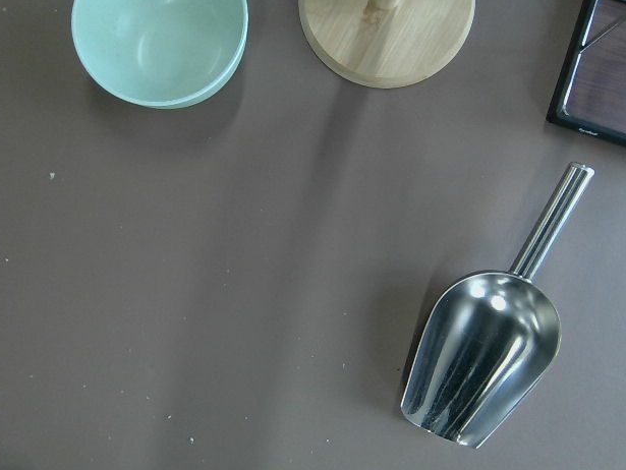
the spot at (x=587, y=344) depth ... 39 cm
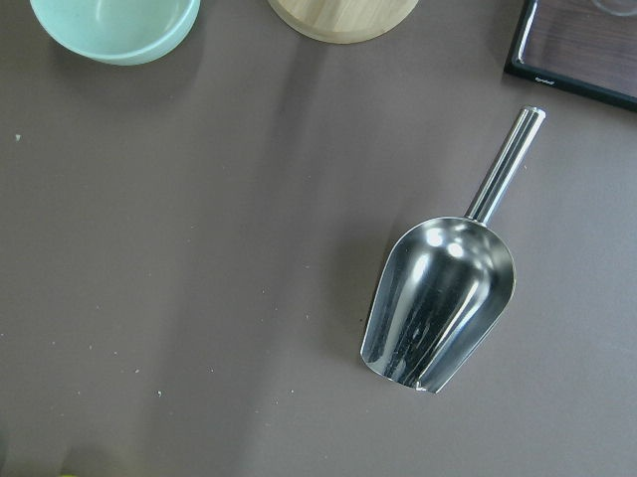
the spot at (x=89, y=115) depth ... 40 cm
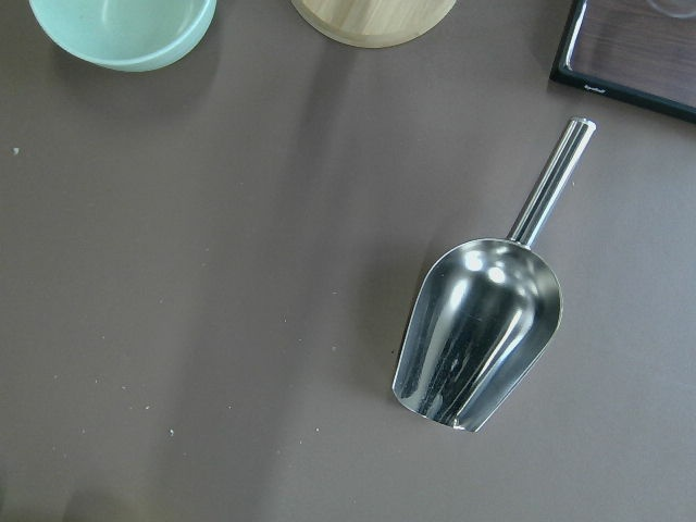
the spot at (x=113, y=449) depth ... 39 cm
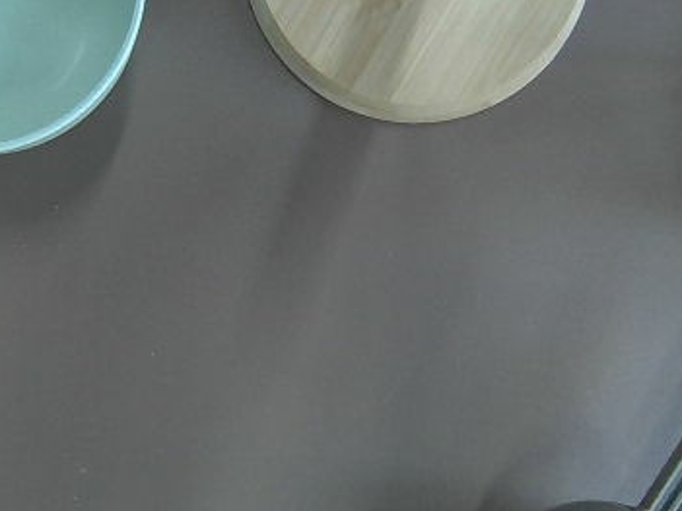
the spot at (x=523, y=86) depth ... 41 cm
